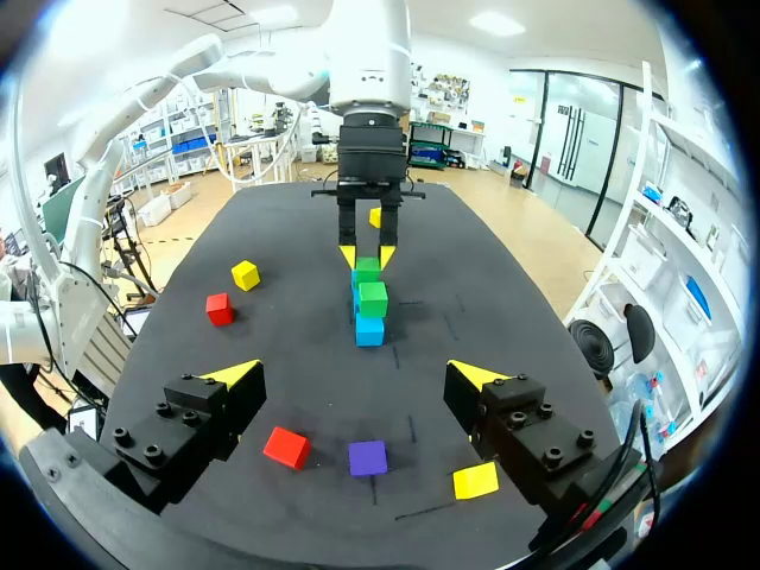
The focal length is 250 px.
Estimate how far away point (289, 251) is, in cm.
44.4
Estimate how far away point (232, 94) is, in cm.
289.0
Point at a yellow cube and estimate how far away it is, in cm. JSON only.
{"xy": [244, 272], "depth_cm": 34.6}
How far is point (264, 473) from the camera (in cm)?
16.6
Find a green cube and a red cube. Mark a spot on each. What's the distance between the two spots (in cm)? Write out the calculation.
Green cube: pixel (373, 293), depth: about 27.9 cm
Red cube: pixel (220, 314), depth: about 28.9 cm
Difference across the image: about 20.2 cm
Depth difference = 28.9 - 27.9 = 1.0 cm
Straight-line distance = sqrt(difference across the image^2 + depth difference^2) = sqrt(20.2^2 + 1.0^2) = 20.2 cm
